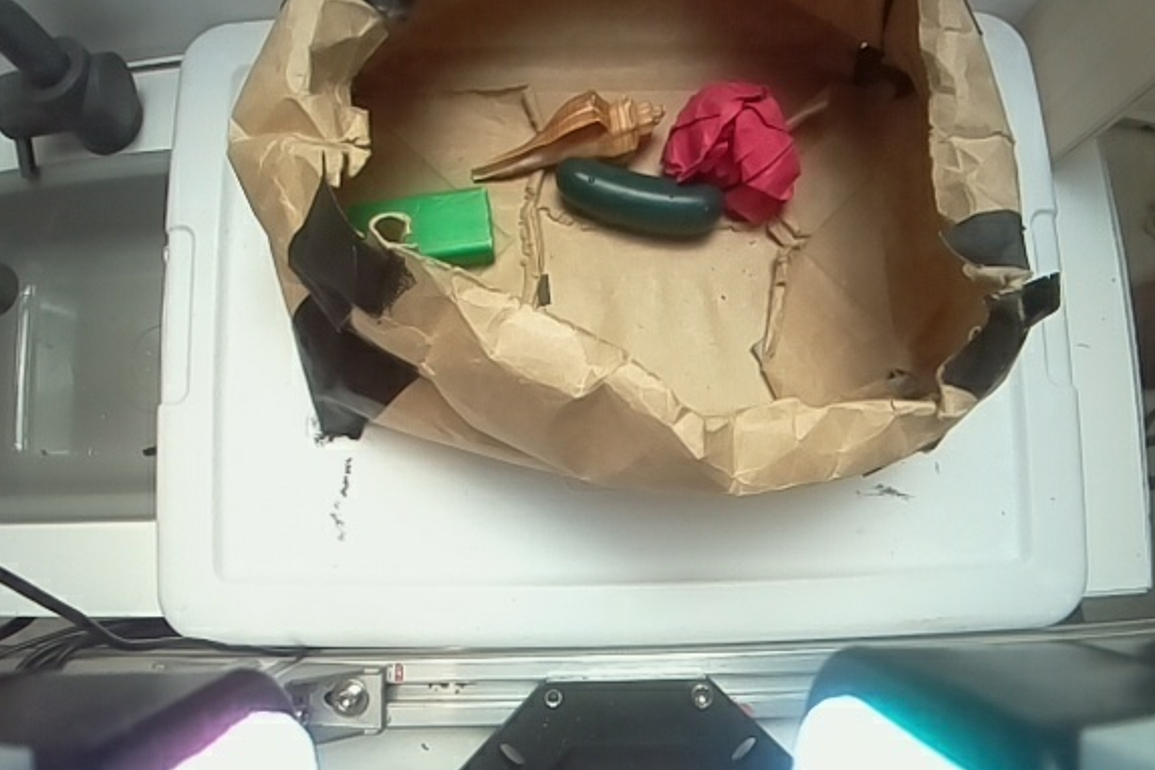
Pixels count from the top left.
For a 0.4 inches opening, is the capsule narrow enough? Return JSON. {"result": false}
Quick question, how long is the capsule? (Unit: inches) Return JSON. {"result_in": 2.8}
Could you work out the distance between the capsule seen at (642,196) and the shell seen at (577,134)? (Unit: inches) Return JSON. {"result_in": 1.6}
Need depth of the capsule from the camera. (Unit: inches) Return JSON. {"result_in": 11.1}
What's the range from the camera to the shell? (Unit: inches) Return JSON. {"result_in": 11.2}
